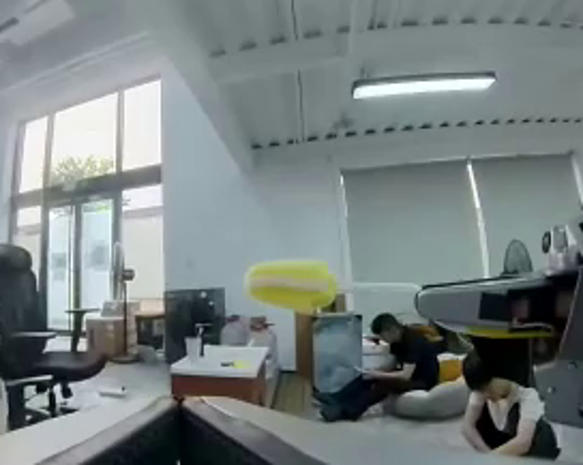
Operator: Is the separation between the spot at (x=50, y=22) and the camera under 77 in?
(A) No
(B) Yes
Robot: A
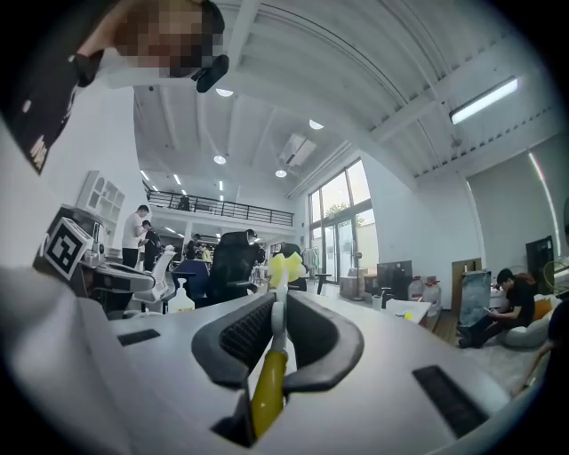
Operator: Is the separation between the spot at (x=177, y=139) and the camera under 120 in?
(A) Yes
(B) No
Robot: B
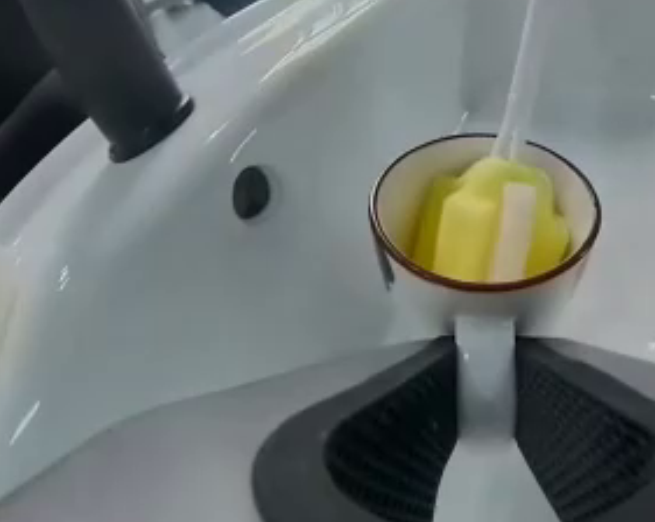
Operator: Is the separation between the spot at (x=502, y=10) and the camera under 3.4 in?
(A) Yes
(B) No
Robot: B
